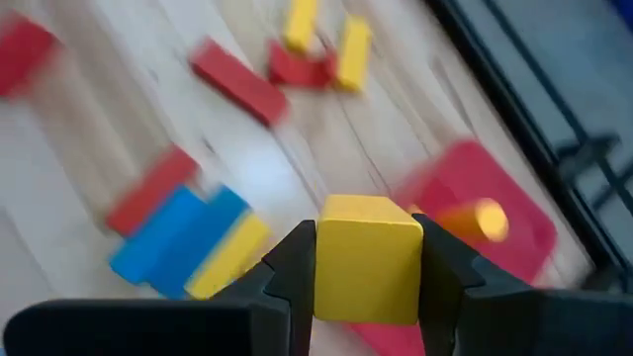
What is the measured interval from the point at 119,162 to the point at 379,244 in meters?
0.25

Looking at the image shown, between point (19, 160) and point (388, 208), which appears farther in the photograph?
point (19, 160)

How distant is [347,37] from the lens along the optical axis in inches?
12.59

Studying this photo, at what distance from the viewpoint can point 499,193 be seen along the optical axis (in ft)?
0.93

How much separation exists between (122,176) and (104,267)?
0.231ft

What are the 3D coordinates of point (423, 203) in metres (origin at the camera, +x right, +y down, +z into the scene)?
(0.085, 0.020, 0.266)

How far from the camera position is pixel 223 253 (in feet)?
0.82

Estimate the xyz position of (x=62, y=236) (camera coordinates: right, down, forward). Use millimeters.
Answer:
(-192, 43, 235)

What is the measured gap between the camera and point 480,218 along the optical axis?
262mm

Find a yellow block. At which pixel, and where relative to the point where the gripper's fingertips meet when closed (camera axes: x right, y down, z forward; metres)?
[477,220], offset (0.117, 0.015, 0.153)

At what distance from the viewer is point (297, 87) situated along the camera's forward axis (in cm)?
30.7

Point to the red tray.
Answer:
(495, 251)

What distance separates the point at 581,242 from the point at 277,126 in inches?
14.49

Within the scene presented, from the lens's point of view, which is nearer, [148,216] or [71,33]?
[148,216]

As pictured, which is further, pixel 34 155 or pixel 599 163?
pixel 599 163

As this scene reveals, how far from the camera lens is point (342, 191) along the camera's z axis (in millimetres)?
302

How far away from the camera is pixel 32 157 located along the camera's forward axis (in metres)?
0.24

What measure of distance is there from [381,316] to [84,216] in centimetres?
25.1

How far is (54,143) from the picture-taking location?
0.25 meters
